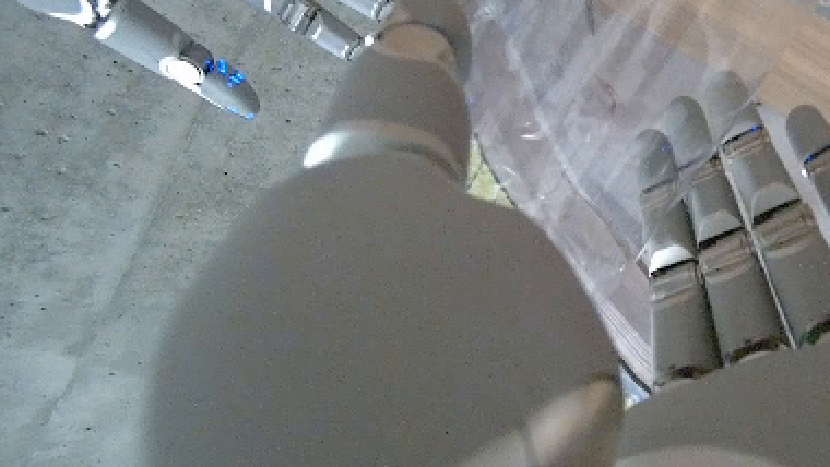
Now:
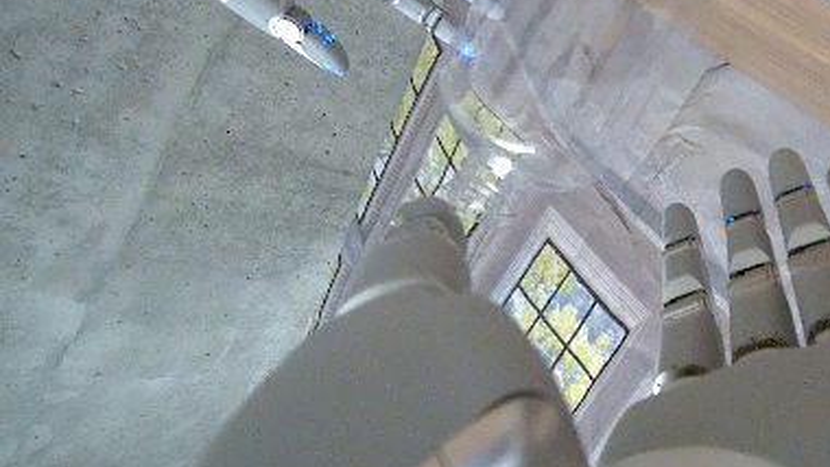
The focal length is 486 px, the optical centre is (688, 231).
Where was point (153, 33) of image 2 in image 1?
[144, 75]
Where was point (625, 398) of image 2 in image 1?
out of view
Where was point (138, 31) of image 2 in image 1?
[128, 74]
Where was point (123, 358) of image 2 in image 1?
[116, 411]
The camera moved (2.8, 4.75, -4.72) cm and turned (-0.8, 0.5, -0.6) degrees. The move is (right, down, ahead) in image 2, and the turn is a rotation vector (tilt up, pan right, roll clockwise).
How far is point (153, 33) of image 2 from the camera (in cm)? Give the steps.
In image 1: (144, 75)
Lens distortion: small, but non-square pixels can throw off triangulation
Estimated depth ≈ 65.2 cm
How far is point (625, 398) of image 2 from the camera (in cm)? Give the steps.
In image 1: out of view, so can't triangulate
Estimated depth ≈ 54.1 cm
